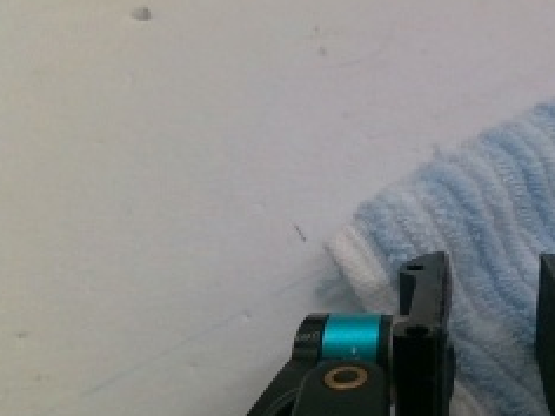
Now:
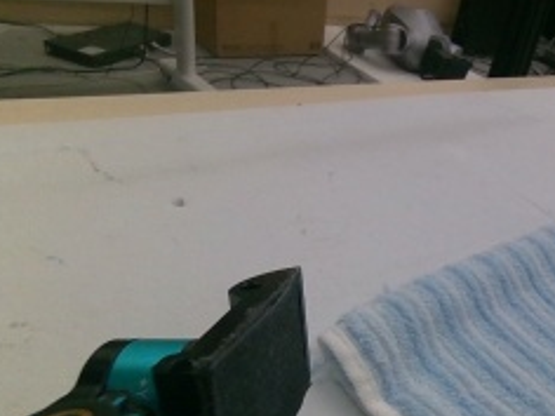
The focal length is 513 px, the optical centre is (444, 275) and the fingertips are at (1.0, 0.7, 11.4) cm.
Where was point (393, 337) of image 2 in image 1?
[445, 246]
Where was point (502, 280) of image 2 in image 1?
out of view
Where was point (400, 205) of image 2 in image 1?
[472, 7]
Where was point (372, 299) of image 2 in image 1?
[414, 173]
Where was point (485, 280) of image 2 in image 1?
out of view
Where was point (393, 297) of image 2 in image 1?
[449, 167]
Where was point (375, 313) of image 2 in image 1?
[415, 204]
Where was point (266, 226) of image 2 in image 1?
[269, 47]
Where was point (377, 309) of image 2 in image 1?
[419, 195]
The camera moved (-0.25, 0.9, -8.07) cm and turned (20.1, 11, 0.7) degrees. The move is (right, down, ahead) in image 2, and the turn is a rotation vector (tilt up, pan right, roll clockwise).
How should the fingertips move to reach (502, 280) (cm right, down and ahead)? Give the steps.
Match in image 1: out of view, so can't triangulate
Depth ~ 24.2 cm
Right of the camera = (x - centre x) * depth / focal length = (502 - 444) * 24.2 / 513 = 2.7 cm
Down from the camera = (y - centre y) * depth / focal length = (280 - 275) * 24.2 / 513 = 0.2 cm
Offset = (right, down, depth) - fingertips = (2.7, 0.2, 24.2) - (1.0, 0.7, 11.4) = (1.7, -0.5, 12.8) cm
If I closed now, would that point be between the fingertips? no
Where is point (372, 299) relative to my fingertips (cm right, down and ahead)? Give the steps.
Match in image 1: (414, 173)
Lens distortion: small
Corrected for the turn = (414, 173) rotated by (-20.1, -11, -0.7) degrees = (312, 356)
Parallax in x = 312 - 372 = -60 px
Pixels from centre = 312 - 444 = -132 px
Depth = (focal length * move right - pixels from centre * move ahead) / parallax = (513 * (-0.25) - (-132) * (-8.07)) / (-60) = (-128.25 - 1065.24) / (-60) = -1193.49 / (-60) = 19.9 cm
Right of the camera = (x - centre x) * depth / focal length = (372 - 444) * 19.9 / 513 = -2.8 cm
Down from the camera = (y - centre y) * depth / focal length = (299 - 275) * 19.9 / 513 = 0.9 cm
Offset = (right, down, depth) - fingertips = (-2.8, 0.9, 19.9) - (1.0, 0.7, 11.4) = (-3.8, 0.2, 8.5) cm
If I closed now, would that point be between the fingertips? no
